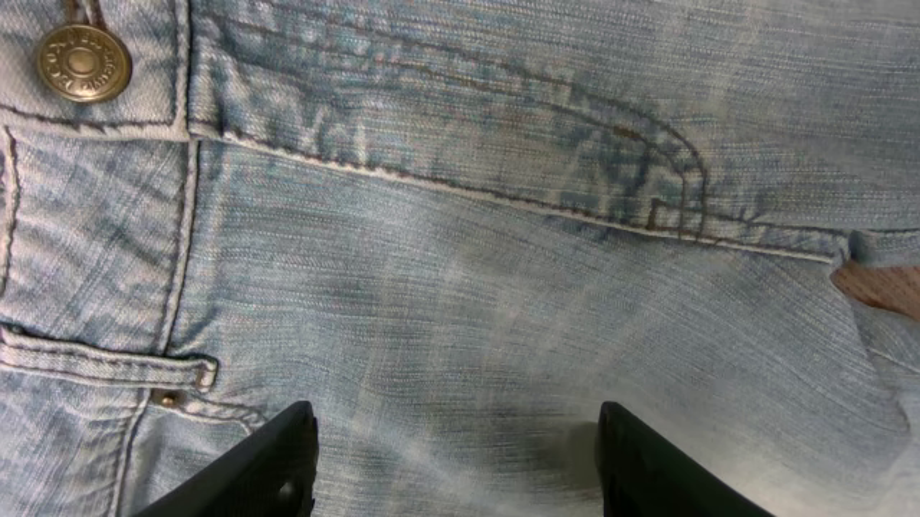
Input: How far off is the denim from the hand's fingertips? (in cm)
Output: 11cm
